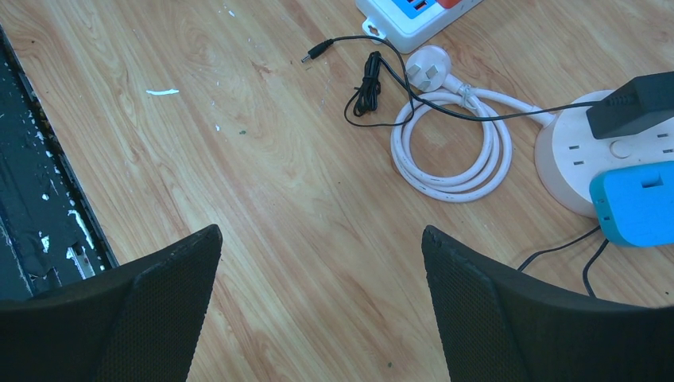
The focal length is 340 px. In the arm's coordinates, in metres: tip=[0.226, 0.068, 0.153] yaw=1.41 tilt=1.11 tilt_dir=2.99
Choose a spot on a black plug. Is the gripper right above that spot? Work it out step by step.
Black plug: at (637, 107)
Spot straight below the gripper: (332, 253)
Error right in the image ~ 0.202 m
Error up in the image ~ 0.089 m
Image right, in the arm's axes = (cos(yaw), sin(yaw)) = (cos(1.41), sin(1.41)) = (0.160, 0.987)
Image up, in the arm's axes = (-sin(yaw), cos(yaw)) = (-0.987, 0.160)
Move = error right * image right + error up * image up = 0.202 * (0.160, 0.987) + 0.089 * (-0.987, 0.160) = (-0.056, 0.214) m
New position = tip + move = (0.226, 0.068) + (-0.056, 0.214) = (0.170, 0.282) m
Length of the move = sqrt((-0.056)**2 + 0.214**2) = 0.221 m
Lined up (within 0.02 m)? 0.221 >= 0.02, so no
